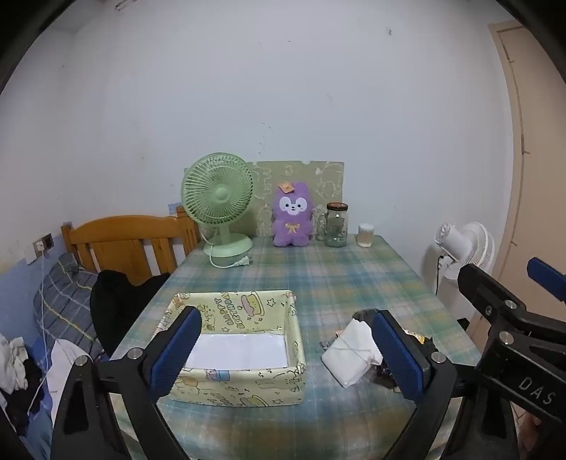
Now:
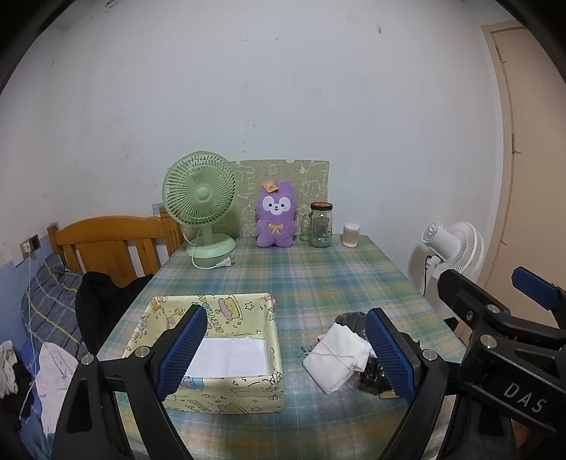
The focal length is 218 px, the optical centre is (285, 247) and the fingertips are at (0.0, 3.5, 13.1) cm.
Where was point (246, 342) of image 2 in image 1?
[265, 338]
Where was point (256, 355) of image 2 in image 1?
[276, 350]
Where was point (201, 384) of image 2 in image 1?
[226, 377]
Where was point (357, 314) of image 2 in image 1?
[374, 311]
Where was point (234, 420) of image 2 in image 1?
[254, 413]
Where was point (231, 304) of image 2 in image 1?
[253, 300]
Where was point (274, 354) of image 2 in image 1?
[298, 347]
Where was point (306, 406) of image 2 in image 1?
[324, 399]
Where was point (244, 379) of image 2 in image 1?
[270, 371]
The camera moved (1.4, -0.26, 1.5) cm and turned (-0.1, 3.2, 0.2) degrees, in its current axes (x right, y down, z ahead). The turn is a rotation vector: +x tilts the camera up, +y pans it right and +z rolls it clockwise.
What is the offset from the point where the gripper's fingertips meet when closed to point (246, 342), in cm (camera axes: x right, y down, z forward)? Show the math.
Same point in image 1: (265, 338)
Lens distortion: small
With the camera's turn undone = (265, 338) rotated by (0.1, -3.2, -0.2) degrees = (253, 338)
Shift in x = 253 - 246 = 7 px, too small to triangulate
Estimated depth ~ 33.6 cm
Right of the camera ~ -6.6 cm
Down from the camera ~ 15.9 cm
From the fingertips = (right, down, depth) - fingertips = (-6.6, 15.9, 33.6) - (0.0, 3.5, 13.1) = (-6.6, 12.4, 20.5) cm
Between the fingers? no
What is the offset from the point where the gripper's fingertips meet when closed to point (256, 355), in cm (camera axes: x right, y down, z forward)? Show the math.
Same point in image 1: (276, 350)
Lens distortion: small
With the camera's turn undone = (276, 350) rotated by (0.1, -3.2, -0.2) degrees = (264, 350)
Shift in x = 264 - 256 = 8 px, too small to triangulate
Estimated depth ~ 31.4 cm
Right of the camera ~ -4.5 cm
Down from the camera ~ 17.2 cm
From the fingertips = (right, down, depth) - fingertips = (-4.5, 17.2, 31.4) - (0.0, 3.5, 13.1) = (-4.5, 13.7, 18.3) cm
Between the fingers? no
